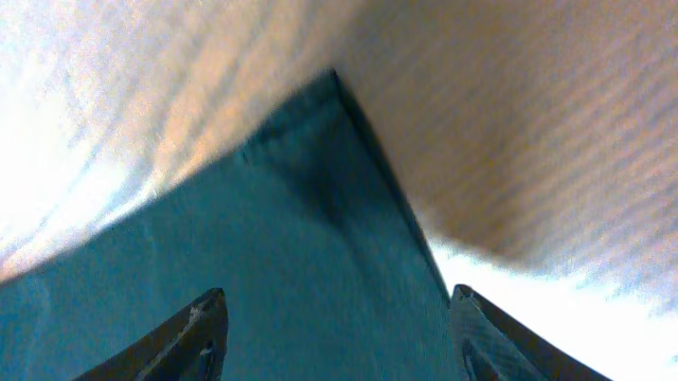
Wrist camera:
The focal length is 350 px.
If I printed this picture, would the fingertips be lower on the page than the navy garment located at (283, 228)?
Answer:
Yes.
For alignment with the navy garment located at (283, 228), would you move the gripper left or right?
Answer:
The navy garment located at (283, 228)? left.
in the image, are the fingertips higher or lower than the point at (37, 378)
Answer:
The fingertips are higher in the image.
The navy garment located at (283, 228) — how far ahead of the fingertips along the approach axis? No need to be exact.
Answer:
Roughly 6 cm ahead of the tips.
